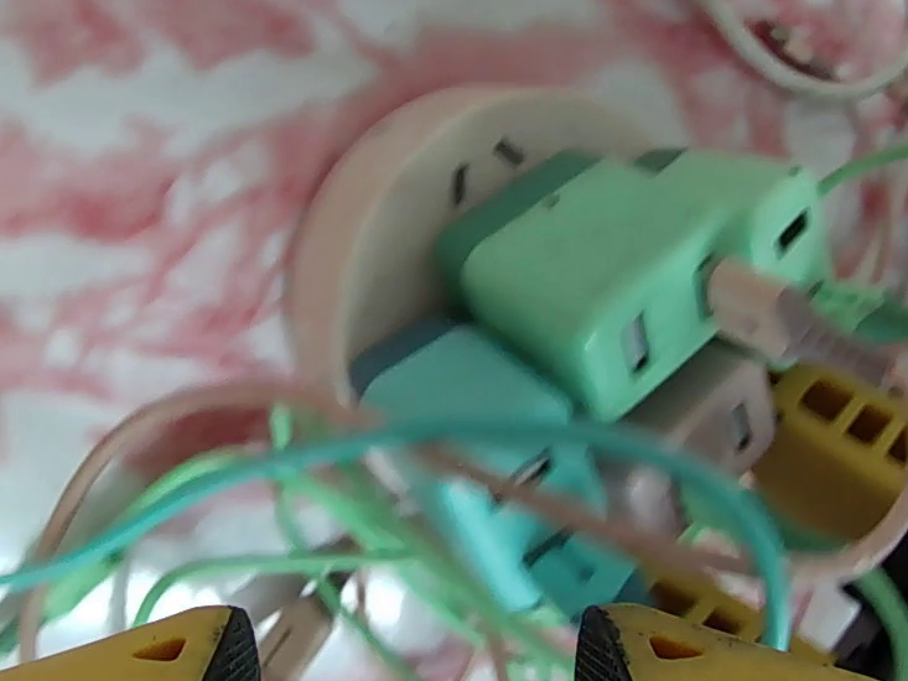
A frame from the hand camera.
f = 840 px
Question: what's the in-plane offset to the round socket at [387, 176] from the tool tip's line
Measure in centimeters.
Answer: Shift 0.4 centimetres to the right and 1.6 centimetres up.

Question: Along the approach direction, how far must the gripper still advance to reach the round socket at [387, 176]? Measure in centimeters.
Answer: Approx. 9.2 centimetres.

